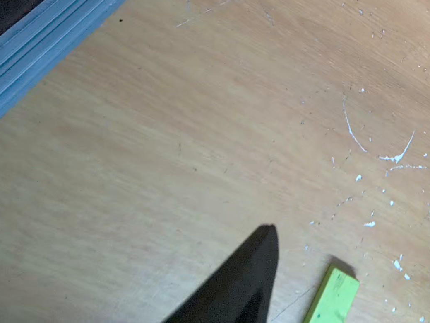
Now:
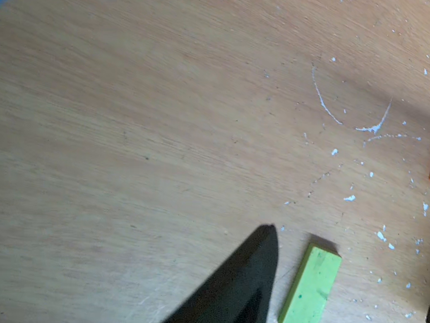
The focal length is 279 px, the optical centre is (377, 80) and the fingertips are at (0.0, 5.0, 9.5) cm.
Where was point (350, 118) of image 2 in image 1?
[374, 147]
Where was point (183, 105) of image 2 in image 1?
[229, 124]
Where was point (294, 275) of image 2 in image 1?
[314, 294]
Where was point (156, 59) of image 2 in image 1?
[211, 82]
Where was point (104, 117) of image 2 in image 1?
[164, 130]
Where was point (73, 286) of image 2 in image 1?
[125, 280]
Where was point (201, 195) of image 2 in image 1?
[238, 208]
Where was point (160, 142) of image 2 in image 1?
[207, 155]
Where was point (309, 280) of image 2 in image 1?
[327, 300]
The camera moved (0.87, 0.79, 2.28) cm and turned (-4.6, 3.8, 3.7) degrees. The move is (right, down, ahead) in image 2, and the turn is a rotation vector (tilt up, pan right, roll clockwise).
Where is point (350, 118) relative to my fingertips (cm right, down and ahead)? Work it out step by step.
In image 1: (374, 147)
Lens distortion: small
Corrected for the turn = (374, 147) rotated by (4.6, -3.8, -3.7) degrees = (359, 124)
Parallax in x = 359 - 350 = 9 px, too small to triangulate
Depth by eye ~ 30.0 cm
Right of the camera ~ -3.0 cm
Down from the camera ~ 3.8 cm
Offset = (right, down, depth) - fingertips = (-3.0, 3.8, 30.0) - (0.0, 5.0, 9.5) = (-3.0, -1.2, 20.5) cm
Would closing now pinch that exact spot? no
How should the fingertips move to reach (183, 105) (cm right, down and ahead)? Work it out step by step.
In image 1: (229, 124)
Lens distortion: small
Corrected for the turn = (229, 124) rotated by (4.6, -3.8, -3.7) degrees = (209, 113)
Parallax in x = 209 - 183 = 26 px
Pixels from centre = 209 - 377 = -168 px
Depth = (focal length * move right - pixels from centre * move ahead) / parallax = (279 * 0.87 - (-168) * 2.28) / 26 = (242.73 - (-383.04)) / 26 = 625.77 / 26 = 24.1 cm
Right of the camera ~ -16.9 cm
Down from the camera ~ 2.0 cm
Offset = (right, down, depth) - fingertips = (-16.9, 2.0, 24.1) - (0.0, 5.0, 9.5) = (-16.9, -3.0, 14.6) cm
Would closing now pinch that exact spot? no
